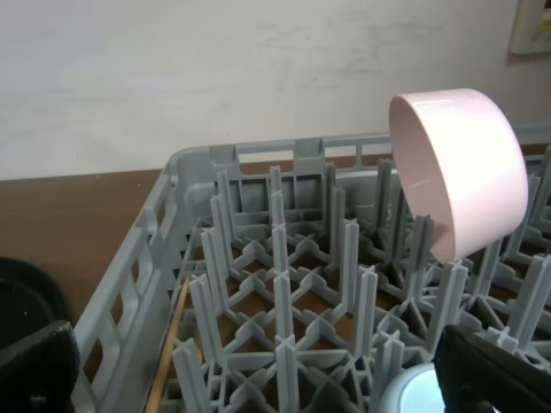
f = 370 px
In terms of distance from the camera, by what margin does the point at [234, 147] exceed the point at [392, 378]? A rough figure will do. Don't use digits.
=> nine inches
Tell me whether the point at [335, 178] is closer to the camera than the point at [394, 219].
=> no
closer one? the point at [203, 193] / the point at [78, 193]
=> the point at [203, 193]
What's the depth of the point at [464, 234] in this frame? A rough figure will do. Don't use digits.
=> nine inches
